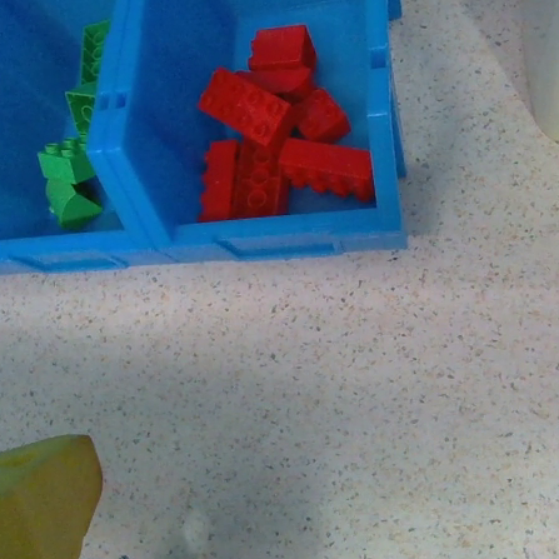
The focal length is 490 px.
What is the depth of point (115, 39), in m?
0.282
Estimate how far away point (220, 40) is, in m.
0.386
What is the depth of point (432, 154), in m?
0.335
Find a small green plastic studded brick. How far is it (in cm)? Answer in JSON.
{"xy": [83, 96], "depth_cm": 36.6}
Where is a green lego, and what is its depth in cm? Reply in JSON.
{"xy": [63, 160], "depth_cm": 35.1}
